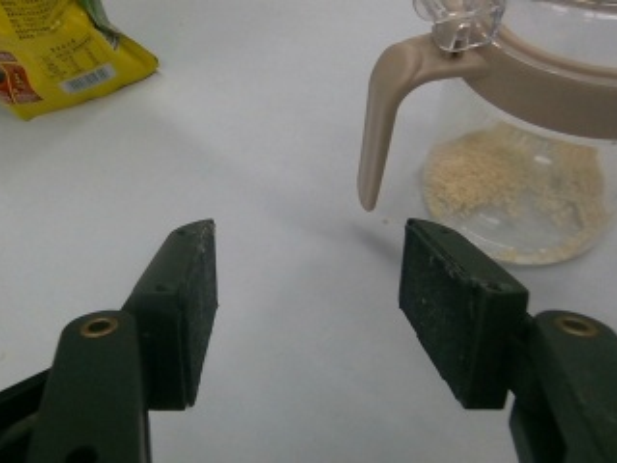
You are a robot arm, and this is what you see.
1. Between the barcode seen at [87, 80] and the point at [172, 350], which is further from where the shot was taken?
the barcode seen at [87, 80]
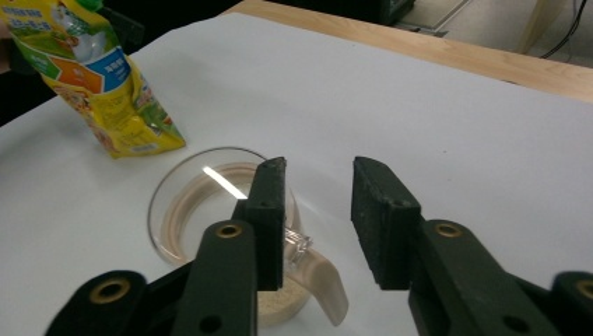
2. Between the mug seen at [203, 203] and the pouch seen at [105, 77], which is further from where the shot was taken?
the pouch
